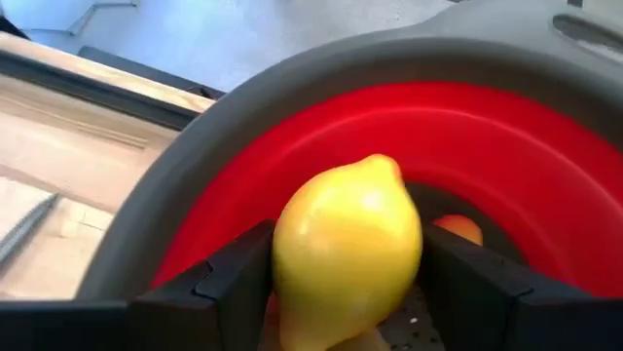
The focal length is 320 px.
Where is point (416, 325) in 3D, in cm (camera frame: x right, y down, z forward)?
(4.6, 6.9, 14.5)

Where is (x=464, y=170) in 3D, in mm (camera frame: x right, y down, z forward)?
(64, -3, 136)

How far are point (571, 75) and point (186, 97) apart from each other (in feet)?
1.01

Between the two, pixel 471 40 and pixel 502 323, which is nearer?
pixel 502 323

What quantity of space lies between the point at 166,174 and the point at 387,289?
6.6 cm

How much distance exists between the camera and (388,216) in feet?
0.28

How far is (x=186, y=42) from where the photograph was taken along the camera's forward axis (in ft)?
4.37

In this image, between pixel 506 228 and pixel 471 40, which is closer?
pixel 471 40

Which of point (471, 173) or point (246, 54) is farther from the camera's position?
point (246, 54)

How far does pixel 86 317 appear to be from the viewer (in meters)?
0.03

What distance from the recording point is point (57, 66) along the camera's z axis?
0.32m

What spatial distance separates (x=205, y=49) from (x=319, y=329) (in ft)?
4.75

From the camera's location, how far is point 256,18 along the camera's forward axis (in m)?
1.39

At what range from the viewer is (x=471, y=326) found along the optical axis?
0.233 feet

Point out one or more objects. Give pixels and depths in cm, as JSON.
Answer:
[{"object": "yellow lemon", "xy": [348, 248], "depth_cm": 8.3}, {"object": "red bowl", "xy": [545, 185], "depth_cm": 12.3}]

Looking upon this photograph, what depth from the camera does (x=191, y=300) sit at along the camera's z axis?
0.183ft

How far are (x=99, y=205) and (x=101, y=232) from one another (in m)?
0.03

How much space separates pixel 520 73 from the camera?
10.2 cm
